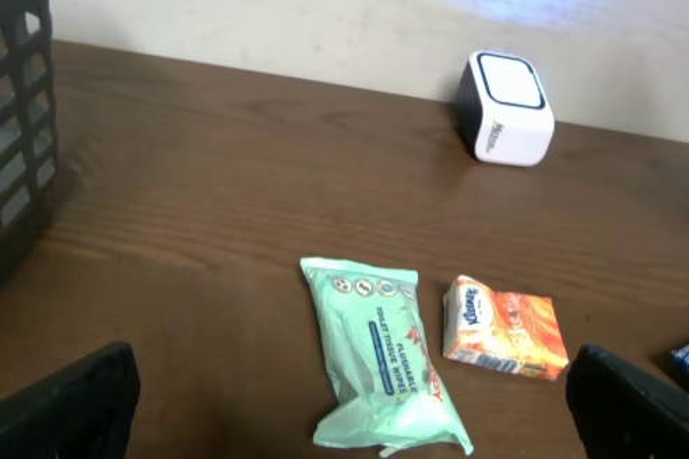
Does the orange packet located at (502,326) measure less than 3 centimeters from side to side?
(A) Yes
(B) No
(B) No
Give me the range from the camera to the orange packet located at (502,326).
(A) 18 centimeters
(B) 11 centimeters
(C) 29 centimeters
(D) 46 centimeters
(C) 29 centimeters
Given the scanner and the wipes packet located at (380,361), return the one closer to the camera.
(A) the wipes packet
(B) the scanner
(A) the wipes packet
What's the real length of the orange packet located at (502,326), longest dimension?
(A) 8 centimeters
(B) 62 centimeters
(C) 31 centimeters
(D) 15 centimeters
(A) 8 centimeters
